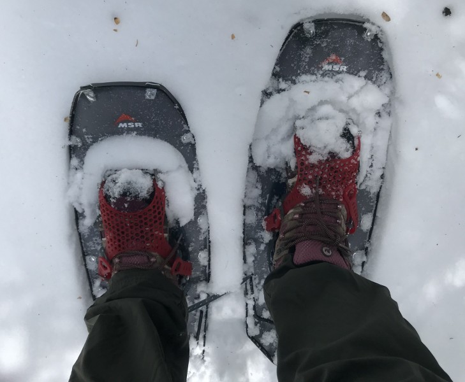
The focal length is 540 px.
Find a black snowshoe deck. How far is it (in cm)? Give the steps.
Position in the image: (292, 64)
Edge pixels: (251, 339), (340, 21)
Apparent size = √((340 - 251)² + (339 - 21)²) = 330 px
Physical size ≈ 49.1 cm
Depth = focal length × physical size / apparent size = 540 × 49.1 / 330 = 80.3 cm
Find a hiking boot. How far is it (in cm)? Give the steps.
Position in the image: (317, 209)
Edge pixels: (301, 264), (351, 134)
Apparent size = √((351 - 301)² + (264 - 134)²) = 139 px
Physical size ≈ 20.1 cm
Depth = focal length × physical size / apparent size = 540 × 20.1 / 139 = 78.1 cm
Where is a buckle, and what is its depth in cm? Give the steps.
Position in the image: (351, 206)
Edge pixels: (349, 185), (353, 232)
Apparent size = √((353 - 349)² + (232 - 185)²) = 47 px
Physical size ≈ 6.9 cm
Depth = focal length × physical size / apparent size = 540 × 6.9 / 47 = 79.3 cm
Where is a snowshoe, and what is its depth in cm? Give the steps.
Position in the image: (307, 133)
Edge pixels: (254, 342), (353, 21)
Apparent size = √((353 - 254)² + (342 - 21)²) = 336 px
Physical size ≈ 50.0 cm
Depth = focal length × physical size / apparent size = 540 × 50.0 / 336 = 80.4 cm
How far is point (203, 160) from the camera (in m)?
0.814
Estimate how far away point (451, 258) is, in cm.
86.5
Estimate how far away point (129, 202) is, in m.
0.773
